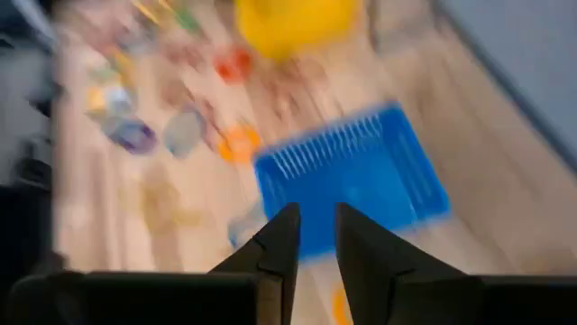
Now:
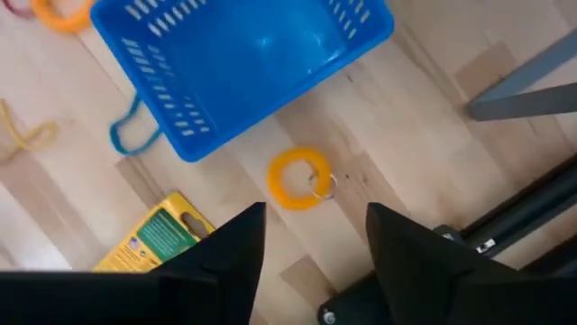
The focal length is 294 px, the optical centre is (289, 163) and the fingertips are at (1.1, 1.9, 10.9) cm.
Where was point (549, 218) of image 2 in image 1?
out of view
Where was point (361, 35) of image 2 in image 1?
[428, 204]
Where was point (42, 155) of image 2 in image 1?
[183, 231]
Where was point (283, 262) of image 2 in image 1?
out of view
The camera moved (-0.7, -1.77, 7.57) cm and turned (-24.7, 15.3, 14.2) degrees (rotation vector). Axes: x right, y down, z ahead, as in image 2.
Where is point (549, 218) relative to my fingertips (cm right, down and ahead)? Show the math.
In image 1: out of view, so can't triangulate
Depth ≈ 22.3 cm
Right of the camera ≈ 20.0 cm
Down from the camera ≈ 4.2 cm
Offset = (right, down, depth) - fingertips = (20.0, 4.2, 22.3) - (1.1, 1.9, 10.9) = (18.9, 2.3, 11.4) cm
Between the fingers? no
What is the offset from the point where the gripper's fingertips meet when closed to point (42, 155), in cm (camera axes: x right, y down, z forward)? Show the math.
In image 1: (183, 231)
Lens distortion: small
With the camera's turn undone = (183, 231) rotated by (24.7, -15.3, -14.2) degrees = (94, 141)
Parallax in x = 94 - 42 = 52 px
Pixels from centre = 94 - 289 = -195 px
Depth = (focal length · move right - pixels from centre · move ahead) / parallax = (294 · (-0.7) - (-195) · 7.57) / 52 = (-205.8 - (-1476.15)) / 52 = 1270.35 / 52 = 24.4 cm
Right of the camera ≈ -20.7 cm
Down from the camera ≈ -0.7 cm
Offset = (right, down, depth) - fingertips = (-20.7, -0.7, 24.4) - (1.1, 1.9, 10.9) = (-21.8, -2.6, 13.5) cm
Between the fingers? no
